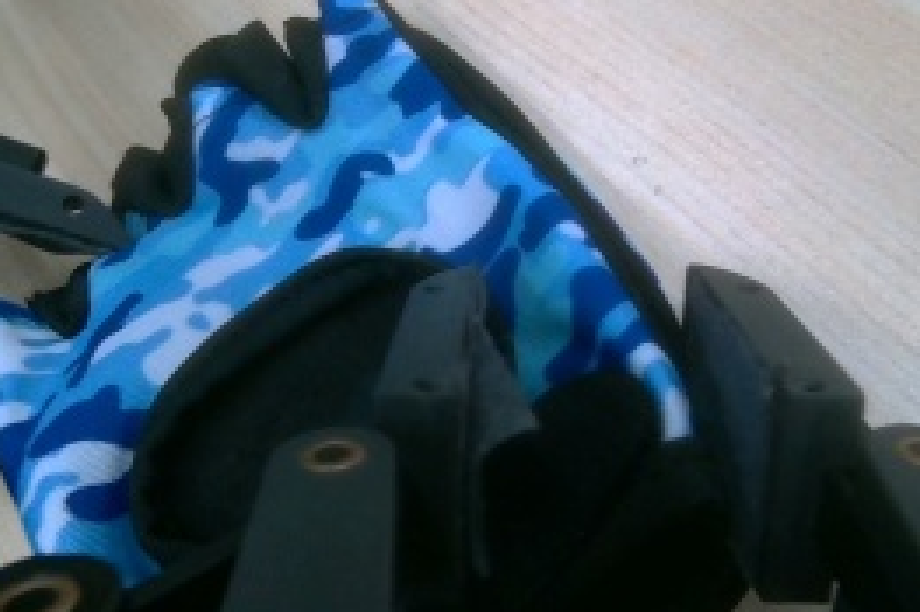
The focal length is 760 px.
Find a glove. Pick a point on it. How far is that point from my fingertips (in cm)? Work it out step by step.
Where the fingertips would meet: at (573, 324), depth ≈ 11.2 cm
Glove: at (341, 180), depth ≈ 12.6 cm
Forward = object depth − fingertip depth = 12.6 − 11.2 = 1.4 cm
Right of the fingertips ≈ -3.7 cm
Down from the fingertips ≈ -2.3 cm
Straight-line distance = √(forward² + right² + down²) = √(1.4² + (-3.7)² + (-2.3)²) = 4.6 cm
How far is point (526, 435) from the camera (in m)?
0.086
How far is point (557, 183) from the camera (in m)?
0.100
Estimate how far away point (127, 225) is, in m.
0.132
